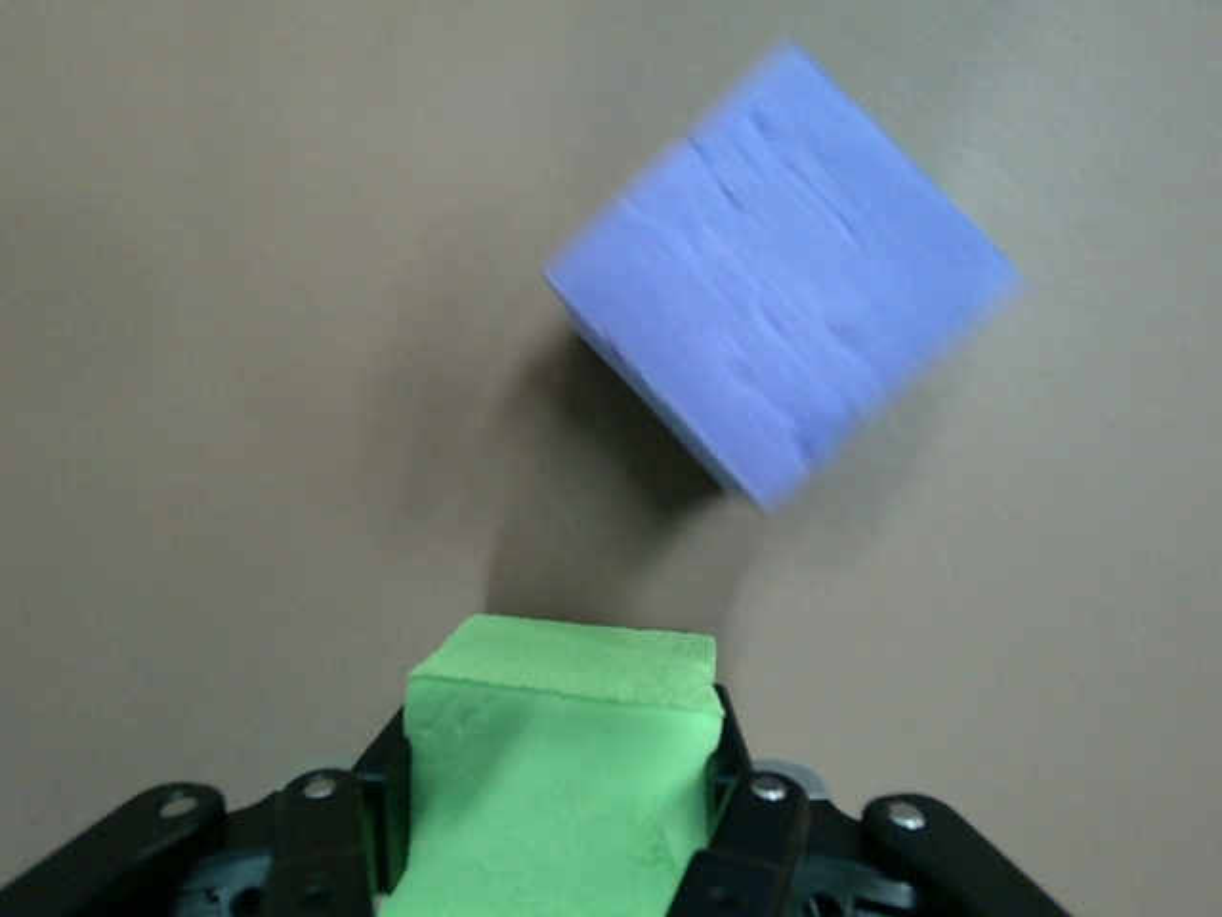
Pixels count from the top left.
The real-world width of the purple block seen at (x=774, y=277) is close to 2.4 in.
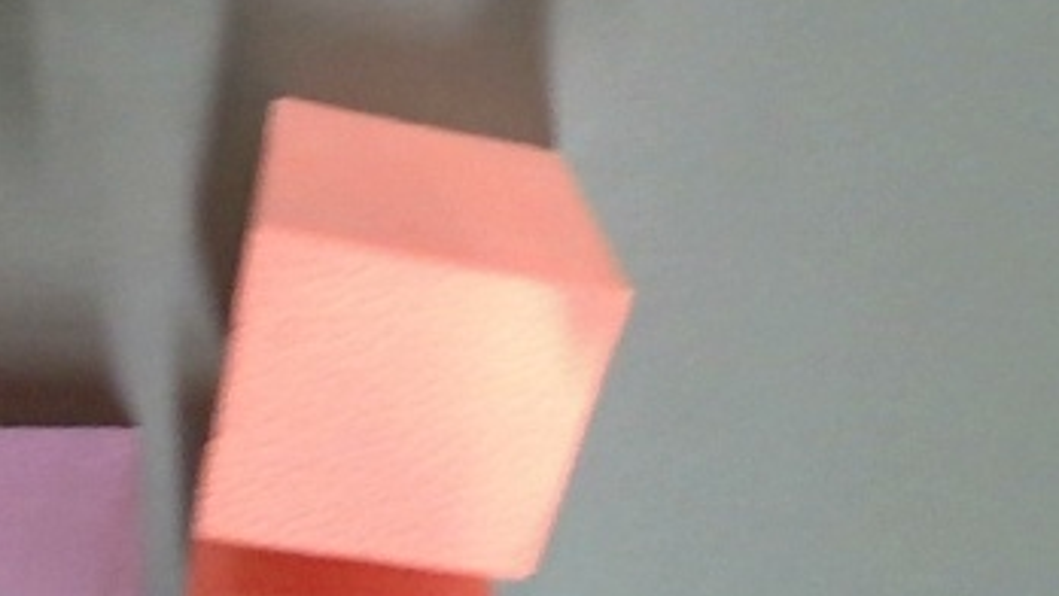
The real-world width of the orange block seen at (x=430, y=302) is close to 2.3 in.
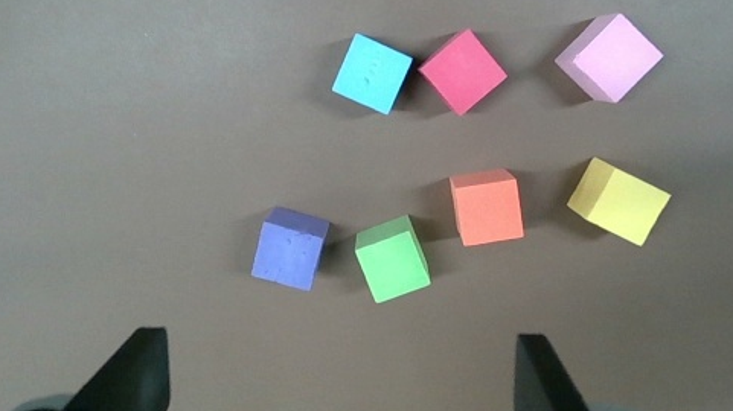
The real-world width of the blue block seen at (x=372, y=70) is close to 2.3 in.
